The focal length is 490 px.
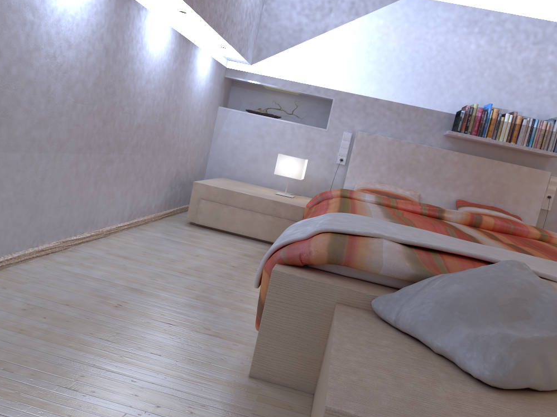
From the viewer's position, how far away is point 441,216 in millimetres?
3266

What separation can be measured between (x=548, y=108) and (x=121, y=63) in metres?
3.47

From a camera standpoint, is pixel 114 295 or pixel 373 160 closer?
pixel 114 295

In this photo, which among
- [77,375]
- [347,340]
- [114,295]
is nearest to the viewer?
[347,340]

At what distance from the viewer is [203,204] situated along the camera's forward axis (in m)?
3.69

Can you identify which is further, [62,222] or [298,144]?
[298,144]

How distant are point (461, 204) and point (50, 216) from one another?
10.5 ft

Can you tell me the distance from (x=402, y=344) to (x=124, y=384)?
76 centimetres

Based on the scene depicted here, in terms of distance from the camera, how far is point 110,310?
6.04ft

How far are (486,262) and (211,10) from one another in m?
2.32

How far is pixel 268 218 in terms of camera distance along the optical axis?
11.9ft

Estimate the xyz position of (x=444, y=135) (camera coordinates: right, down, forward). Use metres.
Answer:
(1.44, -0.64, 4.28)

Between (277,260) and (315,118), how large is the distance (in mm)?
3327

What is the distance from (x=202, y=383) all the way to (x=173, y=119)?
95.4 inches

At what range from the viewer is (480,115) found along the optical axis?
406 centimetres

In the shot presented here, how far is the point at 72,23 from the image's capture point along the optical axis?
213 centimetres

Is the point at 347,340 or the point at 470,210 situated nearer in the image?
the point at 347,340

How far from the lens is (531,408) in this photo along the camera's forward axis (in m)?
1.05

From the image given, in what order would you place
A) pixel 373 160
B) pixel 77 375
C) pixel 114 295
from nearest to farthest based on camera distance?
pixel 77 375 → pixel 114 295 → pixel 373 160

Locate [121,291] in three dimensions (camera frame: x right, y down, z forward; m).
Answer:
(-0.65, 0.35, 2.06)

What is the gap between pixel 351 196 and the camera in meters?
3.36

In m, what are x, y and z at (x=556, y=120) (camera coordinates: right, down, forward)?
(2.25, -0.72, 4.00)

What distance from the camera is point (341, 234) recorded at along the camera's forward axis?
1.68 metres
